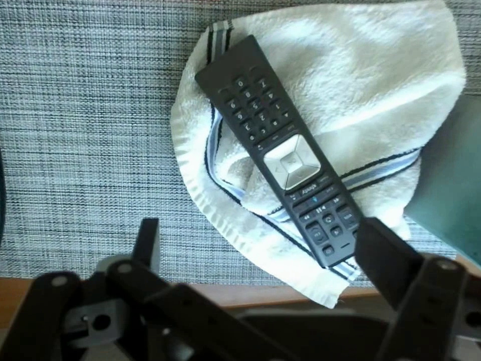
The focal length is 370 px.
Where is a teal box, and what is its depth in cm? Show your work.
Pixel: (463, 185)
Edges: (456, 104), (456, 249)
Span in the image = 249 - 104 = 145 px
Actual span ≈ 10.8 cm
Distance from the camera = focal length · actual span / span in the image = 370 · 10.8 / 145 = 27.6 cm
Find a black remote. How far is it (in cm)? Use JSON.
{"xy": [283, 150], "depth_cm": 27.4}
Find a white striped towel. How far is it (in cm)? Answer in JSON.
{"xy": [369, 84], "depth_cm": 26.4}
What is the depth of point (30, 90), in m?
0.302
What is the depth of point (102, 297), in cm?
11.2
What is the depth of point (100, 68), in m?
0.296
